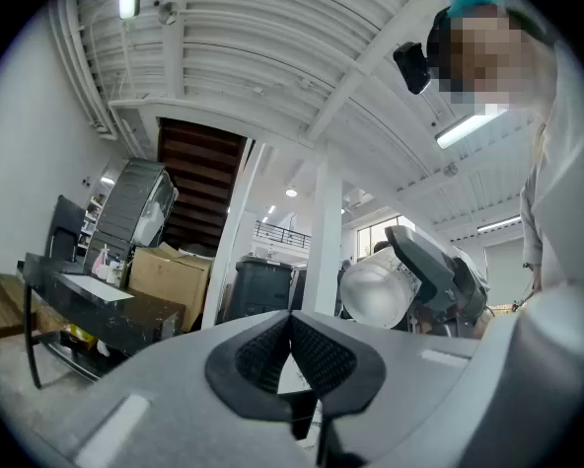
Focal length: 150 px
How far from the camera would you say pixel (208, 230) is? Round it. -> 266 cm.
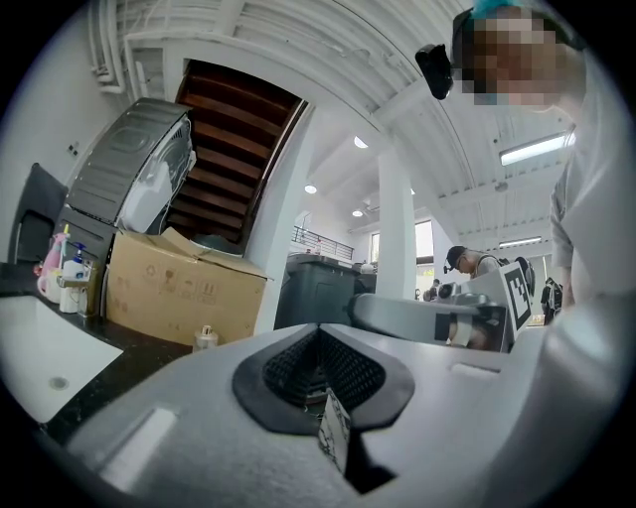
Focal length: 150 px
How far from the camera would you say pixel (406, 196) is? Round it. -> 120 cm.
